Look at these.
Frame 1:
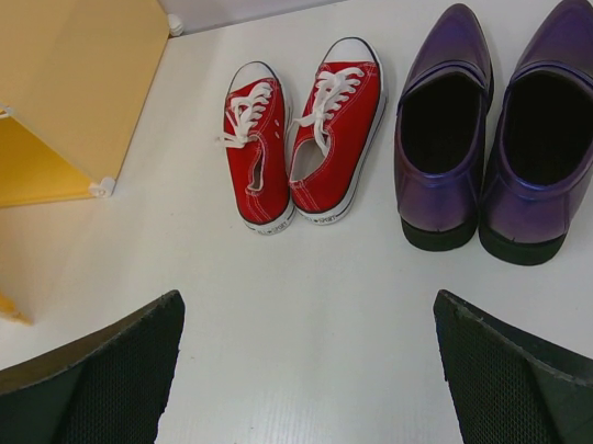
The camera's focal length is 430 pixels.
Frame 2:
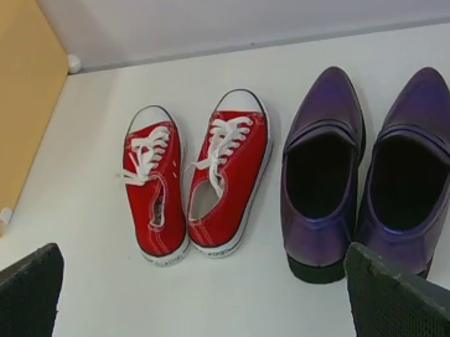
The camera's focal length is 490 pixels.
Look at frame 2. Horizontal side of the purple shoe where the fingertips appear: left
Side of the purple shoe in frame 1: right.
